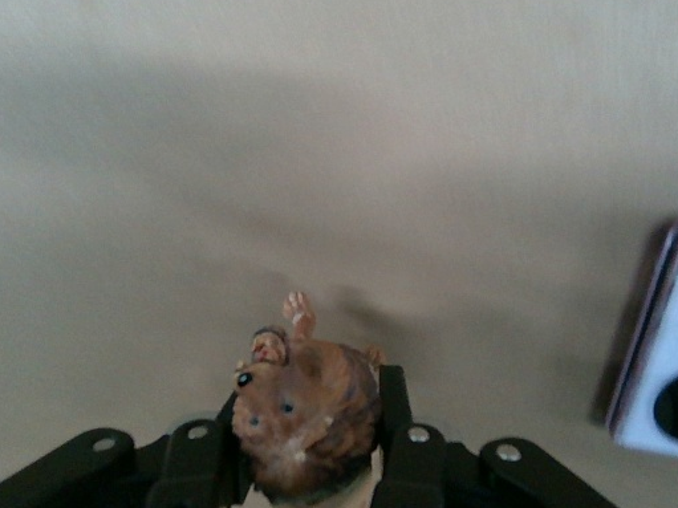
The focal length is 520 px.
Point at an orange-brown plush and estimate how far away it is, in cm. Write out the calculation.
Pixel: (307, 405)
Opposite edges: (238, 395), (378, 402)
Size in pixels = sqrt((378 - 238)^2 + (402 - 395)^2) = 140 px
Physical size: about 3.4 cm
Depth = focal length * physical size / size in pixels = 520 * 3.4 / 140 = 12.6 cm
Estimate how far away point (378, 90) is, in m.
0.170
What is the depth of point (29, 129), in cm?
18.1
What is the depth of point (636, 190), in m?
0.172
